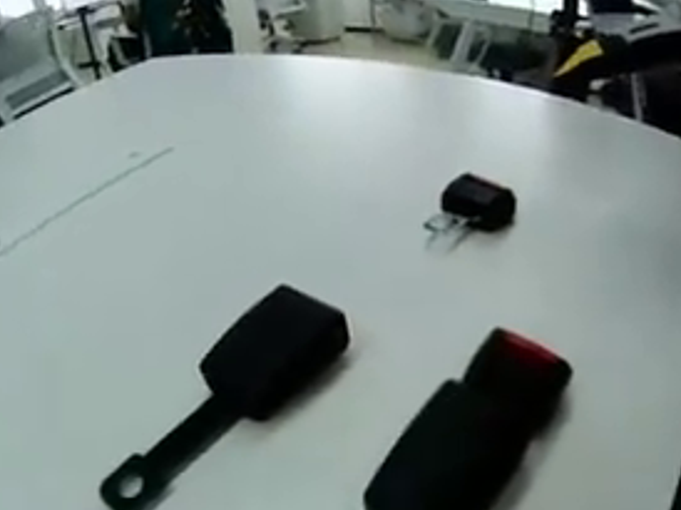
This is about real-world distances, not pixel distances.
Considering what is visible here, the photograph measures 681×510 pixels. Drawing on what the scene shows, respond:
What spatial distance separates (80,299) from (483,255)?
0.29 meters

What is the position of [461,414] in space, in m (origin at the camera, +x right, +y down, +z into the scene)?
(0.054, 0.068, 0.221)

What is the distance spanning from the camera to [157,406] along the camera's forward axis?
26.7 cm

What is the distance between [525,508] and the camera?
210mm

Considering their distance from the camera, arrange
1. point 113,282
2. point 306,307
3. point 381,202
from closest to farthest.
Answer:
point 306,307, point 113,282, point 381,202

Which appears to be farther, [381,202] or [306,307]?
[381,202]

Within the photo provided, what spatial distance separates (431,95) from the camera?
680 millimetres

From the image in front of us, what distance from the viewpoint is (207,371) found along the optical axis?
0.26 m

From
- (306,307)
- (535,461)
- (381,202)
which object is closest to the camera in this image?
(535,461)

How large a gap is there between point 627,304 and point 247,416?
0.864ft

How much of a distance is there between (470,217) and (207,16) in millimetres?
2251

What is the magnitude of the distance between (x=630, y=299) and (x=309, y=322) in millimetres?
228

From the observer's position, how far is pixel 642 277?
35.3 cm

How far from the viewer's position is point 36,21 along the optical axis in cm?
193.7

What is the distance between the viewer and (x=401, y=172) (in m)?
0.48

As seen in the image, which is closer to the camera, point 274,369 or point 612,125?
point 274,369

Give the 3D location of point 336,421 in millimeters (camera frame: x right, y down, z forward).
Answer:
(-1, 83, 255)

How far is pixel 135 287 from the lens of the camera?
359mm

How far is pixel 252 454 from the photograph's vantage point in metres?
0.24

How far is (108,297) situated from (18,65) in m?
2.14

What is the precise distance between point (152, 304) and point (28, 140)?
553 mm

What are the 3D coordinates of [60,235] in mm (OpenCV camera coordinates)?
(-253, -30, 438)

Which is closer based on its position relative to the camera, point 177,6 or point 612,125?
point 612,125
